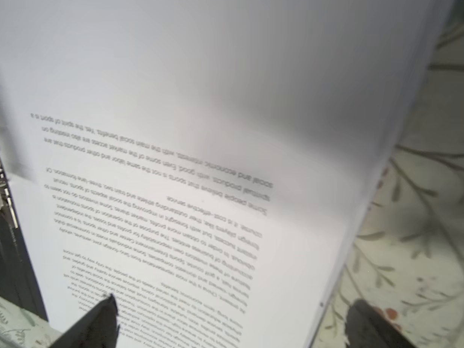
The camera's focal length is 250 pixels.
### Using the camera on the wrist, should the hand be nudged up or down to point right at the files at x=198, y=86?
up

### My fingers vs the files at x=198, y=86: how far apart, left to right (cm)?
1.4 left

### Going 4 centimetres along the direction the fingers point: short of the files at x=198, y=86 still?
Yes

